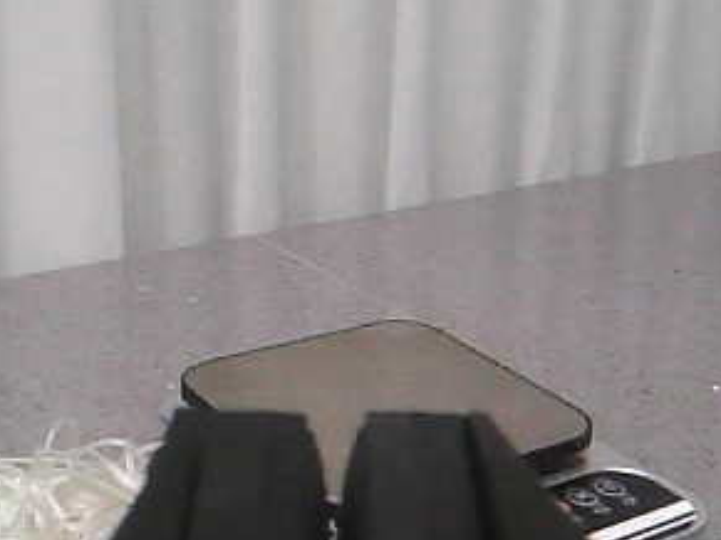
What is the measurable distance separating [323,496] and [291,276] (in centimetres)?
67.8

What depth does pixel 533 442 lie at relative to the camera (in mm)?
491

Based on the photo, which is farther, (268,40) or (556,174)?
(556,174)

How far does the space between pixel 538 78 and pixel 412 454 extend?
90.5cm

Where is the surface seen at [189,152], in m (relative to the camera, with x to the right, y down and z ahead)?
(-0.120, -0.083, 0.846)

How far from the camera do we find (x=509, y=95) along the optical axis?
99.1cm

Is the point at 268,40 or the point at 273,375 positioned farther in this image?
the point at 268,40

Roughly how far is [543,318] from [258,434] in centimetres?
61.7

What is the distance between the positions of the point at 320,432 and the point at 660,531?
0.134 meters

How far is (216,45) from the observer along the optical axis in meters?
0.826

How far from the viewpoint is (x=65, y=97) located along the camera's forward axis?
760 millimetres

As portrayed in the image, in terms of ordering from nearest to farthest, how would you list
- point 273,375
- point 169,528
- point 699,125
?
point 169,528 < point 273,375 < point 699,125

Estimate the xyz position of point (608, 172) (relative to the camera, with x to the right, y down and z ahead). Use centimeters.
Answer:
(21.4, -8.5, 105.2)

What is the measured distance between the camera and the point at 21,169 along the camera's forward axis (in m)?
0.769

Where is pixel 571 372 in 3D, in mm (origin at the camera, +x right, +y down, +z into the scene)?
(110, 54, 641)

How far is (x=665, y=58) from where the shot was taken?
1.056 meters

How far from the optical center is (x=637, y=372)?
643 mm

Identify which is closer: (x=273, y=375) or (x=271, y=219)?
(x=273, y=375)

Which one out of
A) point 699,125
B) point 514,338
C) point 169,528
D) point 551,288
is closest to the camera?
point 169,528

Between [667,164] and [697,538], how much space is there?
2.145 feet

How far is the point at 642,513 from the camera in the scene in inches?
18.35

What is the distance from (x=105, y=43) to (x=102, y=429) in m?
0.292

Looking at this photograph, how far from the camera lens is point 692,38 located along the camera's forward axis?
42.75 inches
